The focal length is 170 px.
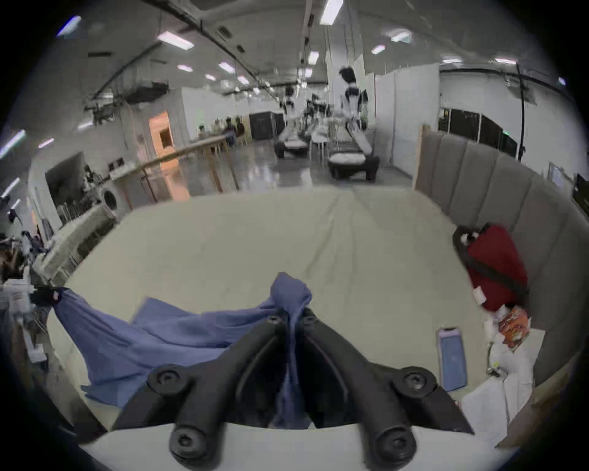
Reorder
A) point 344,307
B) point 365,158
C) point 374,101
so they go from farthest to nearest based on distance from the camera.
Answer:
1. point 374,101
2. point 365,158
3. point 344,307

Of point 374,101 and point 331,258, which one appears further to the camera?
point 374,101

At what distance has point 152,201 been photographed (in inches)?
93.62

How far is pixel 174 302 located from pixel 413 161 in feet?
9.823

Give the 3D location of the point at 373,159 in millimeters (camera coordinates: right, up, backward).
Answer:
(1029, 986, -1980)

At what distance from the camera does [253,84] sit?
5017 mm

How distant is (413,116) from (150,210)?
3.261 meters

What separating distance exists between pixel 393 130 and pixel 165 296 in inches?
135.82

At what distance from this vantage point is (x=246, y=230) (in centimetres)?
62.3

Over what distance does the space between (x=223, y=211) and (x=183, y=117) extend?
6809mm

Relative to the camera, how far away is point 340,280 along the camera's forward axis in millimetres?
407

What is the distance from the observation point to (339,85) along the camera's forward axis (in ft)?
12.479

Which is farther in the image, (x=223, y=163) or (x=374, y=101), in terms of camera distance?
(x=223, y=163)

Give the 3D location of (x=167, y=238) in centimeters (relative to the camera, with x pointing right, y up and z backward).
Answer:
(-56.7, -1.1, -64.6)

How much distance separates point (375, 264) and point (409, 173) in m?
2.610

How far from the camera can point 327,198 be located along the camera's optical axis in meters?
0.791

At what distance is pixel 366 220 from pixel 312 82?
24.279 ft

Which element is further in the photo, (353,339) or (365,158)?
(365,158)

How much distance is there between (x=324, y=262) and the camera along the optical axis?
461 millimetres

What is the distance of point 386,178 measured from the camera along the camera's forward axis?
7.411 ft

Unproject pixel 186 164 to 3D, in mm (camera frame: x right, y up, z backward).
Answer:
(-4371, 2870, -5767)

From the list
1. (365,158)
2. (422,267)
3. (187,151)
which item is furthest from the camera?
(365,158)

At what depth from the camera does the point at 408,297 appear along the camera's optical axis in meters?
0.335
